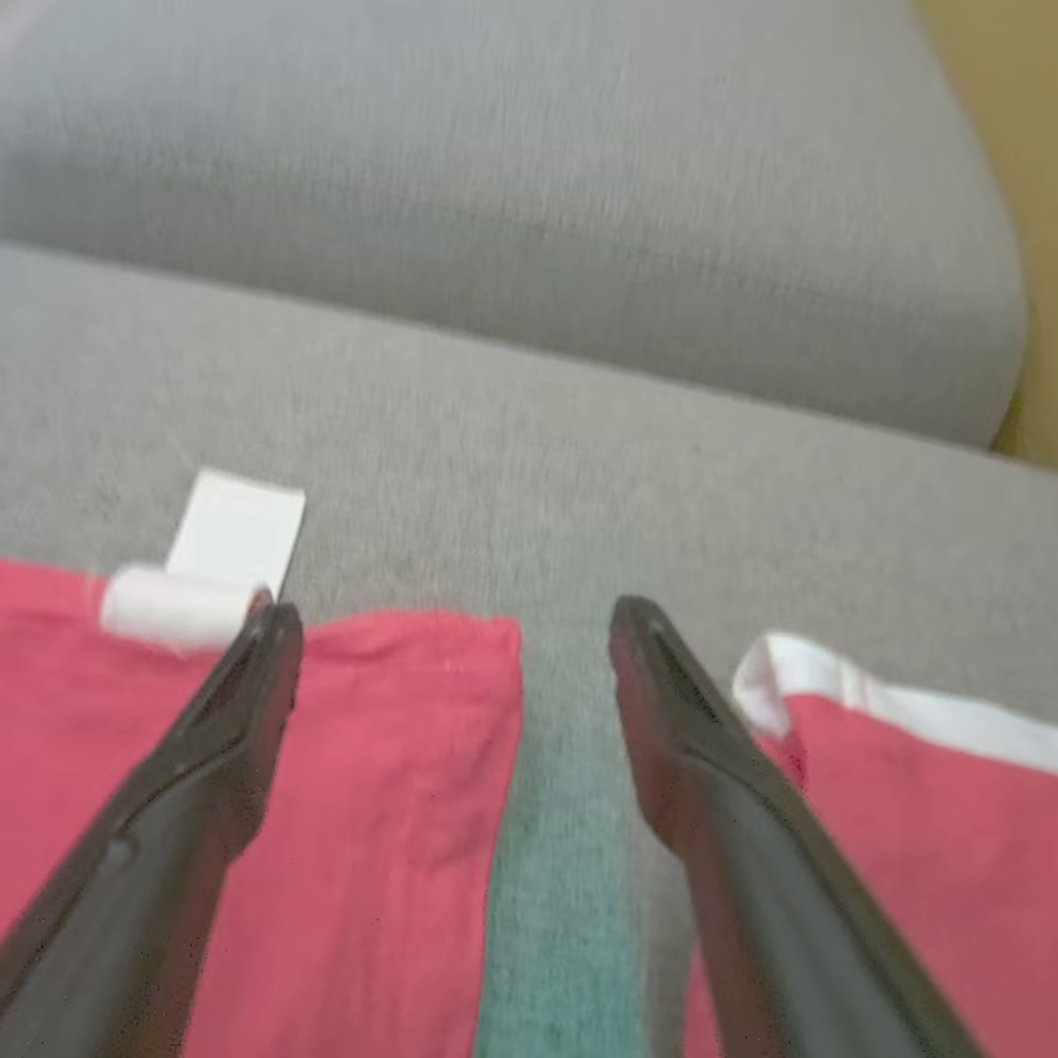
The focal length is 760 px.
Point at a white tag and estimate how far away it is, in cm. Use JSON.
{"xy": [225, 548], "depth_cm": 17.1}
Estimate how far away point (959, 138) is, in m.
0.423
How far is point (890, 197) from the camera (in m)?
0.370
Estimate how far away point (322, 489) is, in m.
0.190
